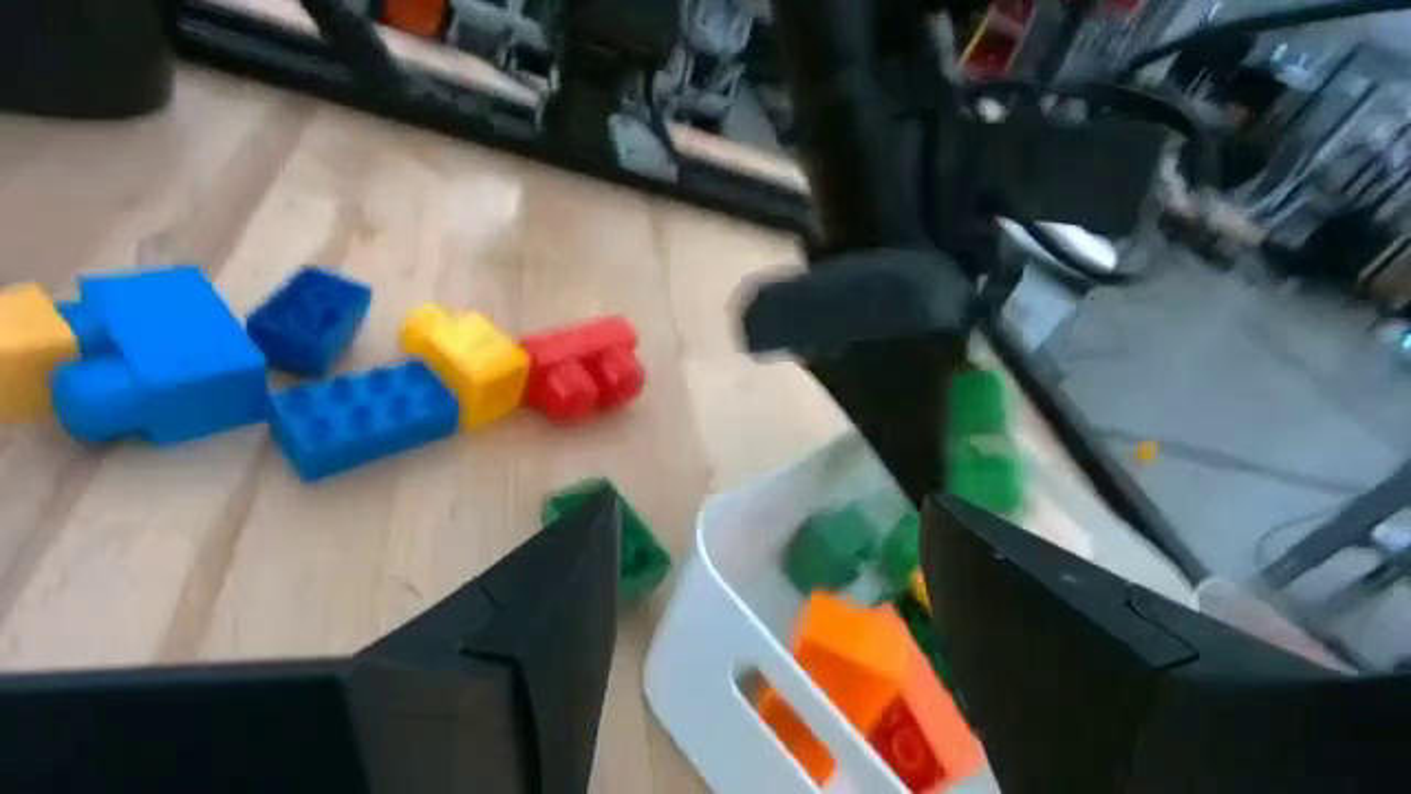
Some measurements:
In reality, the blue brick at pixel (x=349, y=420) is 1.4 in wide.
The green brick at pixel (x=834, y=539) has a depth from the camera of 11.4 in.
The blue brick at pixel (x=349, y=420) has a depth from the camera of 10.7 in.
The true width of the green brick at pixel (x=834, y=539) is 1.2 in.
